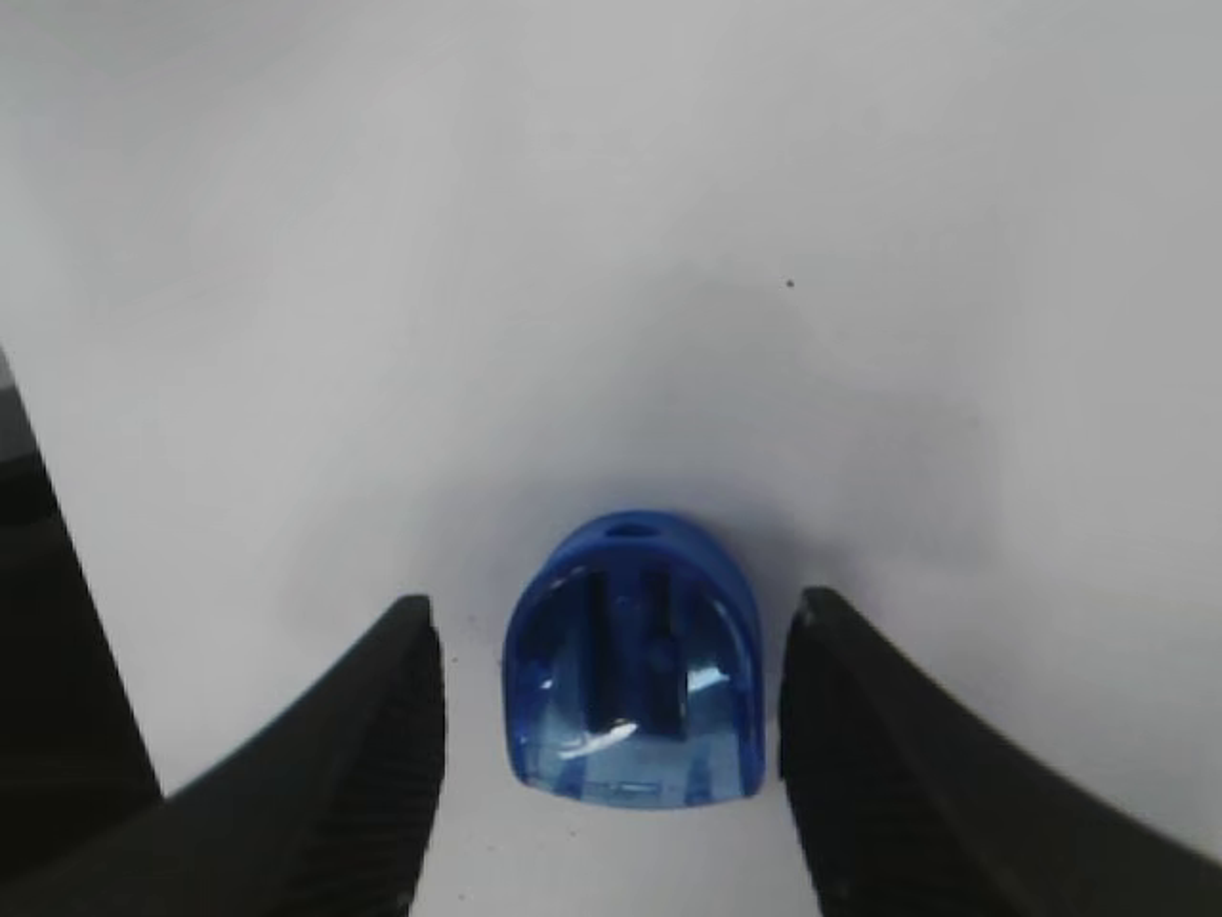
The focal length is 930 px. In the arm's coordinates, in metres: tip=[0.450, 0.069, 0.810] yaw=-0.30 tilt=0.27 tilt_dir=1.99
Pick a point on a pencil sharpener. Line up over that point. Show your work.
Pencil sharpener: at (634, 661)
Where the gripper would land: (615, 594)
Error right in the image ~ 0.002 m
Error up in the image ~ -0.011 m
Image right, in the arm's axes = (cos(yaw), sin(yaw)) = (cos(-0.30), sin(-0.30)) = (0.955, -0.296)
Image up, in the arm's axes = (-sin(yaw), cos(yaw)) = (0.296, 0.955)
Move = error right * image right + error up * image up = 0.002 * (0.955, -0.296) + (-0.011) * (0.296, 0.955) = (-0.001, -0.011) m
New position = tip + move = (0.450, 0.069) + (-0.001, -0.011) = (0.449, 0.058) m
Length of the move = sqrt((-0.001)**2 + (-0.011)**2) = 0.011 m
Lined up to begin with (within 0.02 m)? 0.011 < 0.02, so yes
